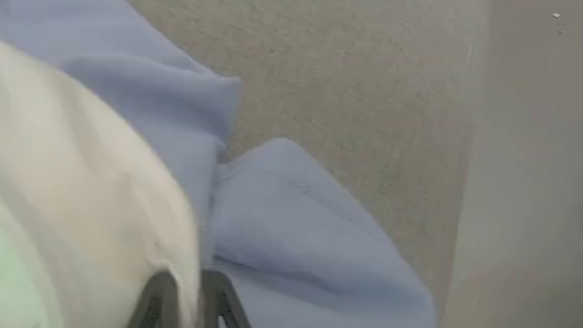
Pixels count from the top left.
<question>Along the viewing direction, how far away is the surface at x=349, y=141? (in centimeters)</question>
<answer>23 centimetres.</answer>
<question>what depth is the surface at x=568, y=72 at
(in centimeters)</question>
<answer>96 centimetres.</answer>
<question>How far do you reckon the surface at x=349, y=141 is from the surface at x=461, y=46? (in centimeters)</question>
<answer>12 centimetres.</answer>
